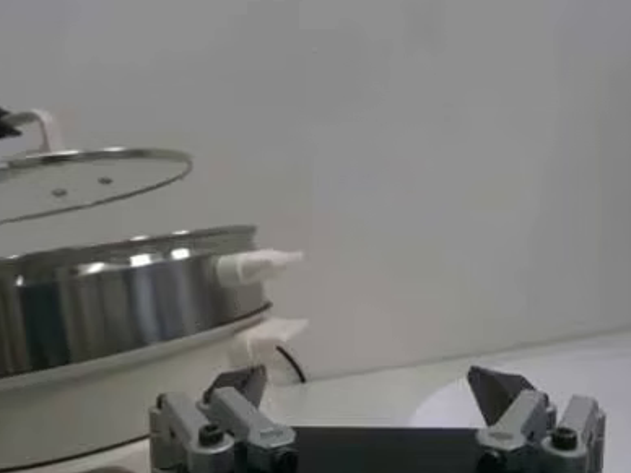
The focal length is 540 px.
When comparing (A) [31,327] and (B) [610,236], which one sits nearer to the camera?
(A) [31,327]

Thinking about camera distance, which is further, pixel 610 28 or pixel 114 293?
pixel 610 28

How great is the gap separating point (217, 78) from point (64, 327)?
523 millimetres

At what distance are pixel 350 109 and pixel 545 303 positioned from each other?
382 millimetres

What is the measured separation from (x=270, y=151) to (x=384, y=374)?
34.7 centimetres

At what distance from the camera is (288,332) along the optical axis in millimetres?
434

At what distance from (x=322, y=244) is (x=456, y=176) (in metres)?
0.207

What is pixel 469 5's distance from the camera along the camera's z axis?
0.725 meters

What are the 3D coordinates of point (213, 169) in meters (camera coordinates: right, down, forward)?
(-0.144, -0.094, 0.783)

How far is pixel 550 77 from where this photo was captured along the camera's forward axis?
71.9 centimetres

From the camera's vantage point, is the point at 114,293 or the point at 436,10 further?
the point at 436,10

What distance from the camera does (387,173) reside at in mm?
747

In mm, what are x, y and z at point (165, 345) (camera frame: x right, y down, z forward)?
(-99, 72, 359)

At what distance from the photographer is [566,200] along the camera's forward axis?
0.724 m

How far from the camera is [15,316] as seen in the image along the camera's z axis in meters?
0.331

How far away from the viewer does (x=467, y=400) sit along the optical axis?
1.730 feet

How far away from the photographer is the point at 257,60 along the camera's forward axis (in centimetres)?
77.1

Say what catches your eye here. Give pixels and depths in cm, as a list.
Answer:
- steamer (64, 316): 33.6 cm
